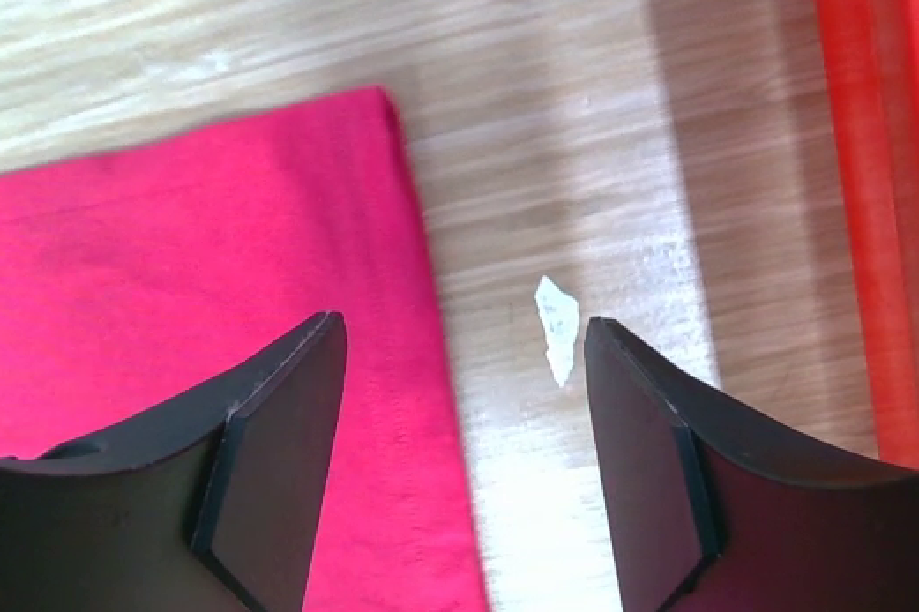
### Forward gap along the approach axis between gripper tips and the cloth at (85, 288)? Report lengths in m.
0.029

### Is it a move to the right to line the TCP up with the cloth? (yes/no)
No.

